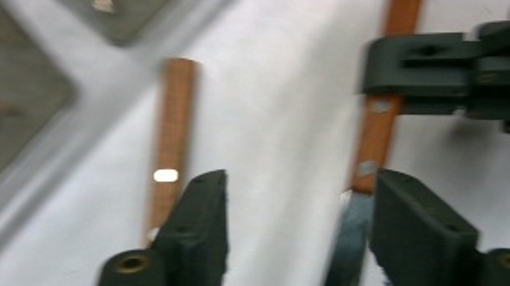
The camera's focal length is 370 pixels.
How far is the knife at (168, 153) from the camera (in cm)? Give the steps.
Real size ≈ 1.3 cm
Endpoints: (158, 152), (185, 155)
Size in pixels = √((185 - 158)² + (155 - 152)²) = 27 px
Depth = focal length · real size / size in pixels = 370 · 1.3 / 27 = 17.8 cm
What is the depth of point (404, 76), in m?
0.145
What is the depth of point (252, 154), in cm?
18.9
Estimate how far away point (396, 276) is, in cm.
8.7
